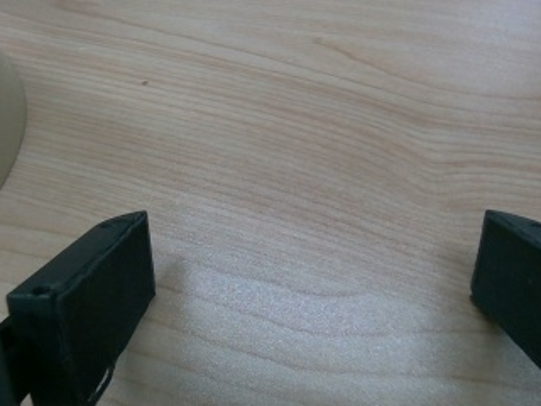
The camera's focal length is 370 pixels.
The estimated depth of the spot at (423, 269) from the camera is 4 inches.
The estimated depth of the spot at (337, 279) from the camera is 4 inches.
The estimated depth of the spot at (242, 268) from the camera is 4 inches.
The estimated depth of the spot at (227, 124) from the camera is 5 inches.
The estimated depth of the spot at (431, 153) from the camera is 5 inches.
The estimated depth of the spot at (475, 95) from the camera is 5 inches.
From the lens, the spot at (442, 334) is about 4 inches away.
